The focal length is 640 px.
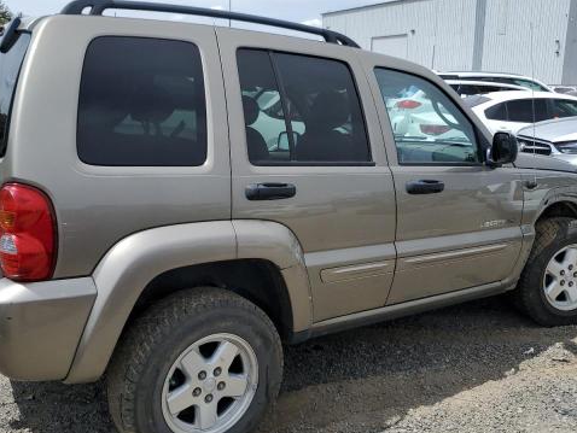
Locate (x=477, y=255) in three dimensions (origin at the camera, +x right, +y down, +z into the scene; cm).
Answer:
(112, 23, 381)

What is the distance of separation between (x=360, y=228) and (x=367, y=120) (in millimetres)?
585

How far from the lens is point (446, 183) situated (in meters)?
3.57

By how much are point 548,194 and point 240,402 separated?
101 inches

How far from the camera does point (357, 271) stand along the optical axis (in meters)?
3.22

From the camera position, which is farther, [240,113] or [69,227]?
[240,113]

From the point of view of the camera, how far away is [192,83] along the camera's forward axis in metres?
2.78

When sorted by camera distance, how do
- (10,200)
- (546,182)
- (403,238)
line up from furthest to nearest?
(546,182) → (403,238) → (10,200)

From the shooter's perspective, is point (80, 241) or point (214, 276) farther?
point (214, 276)

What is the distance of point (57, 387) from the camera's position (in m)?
3.46

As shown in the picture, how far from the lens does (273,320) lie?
3.21 m

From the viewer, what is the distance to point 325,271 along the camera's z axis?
3083 mm

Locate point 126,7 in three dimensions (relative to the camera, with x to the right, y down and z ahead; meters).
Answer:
(-0.70, -0.91, 2.80)

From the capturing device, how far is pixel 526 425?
10.3 feet

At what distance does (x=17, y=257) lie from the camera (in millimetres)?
2333

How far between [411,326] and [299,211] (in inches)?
75.5

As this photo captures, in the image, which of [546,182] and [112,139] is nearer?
[112,139]

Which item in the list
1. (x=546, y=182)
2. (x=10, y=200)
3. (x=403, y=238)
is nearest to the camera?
(x=10, y=200)

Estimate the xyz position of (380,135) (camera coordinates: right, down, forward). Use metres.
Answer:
(0.48, -0.42, 3.37)

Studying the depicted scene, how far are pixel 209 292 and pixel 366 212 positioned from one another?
0.91 m

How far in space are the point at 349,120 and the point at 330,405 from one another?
1504 mm

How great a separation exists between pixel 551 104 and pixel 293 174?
9.21m

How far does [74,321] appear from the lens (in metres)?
2.41
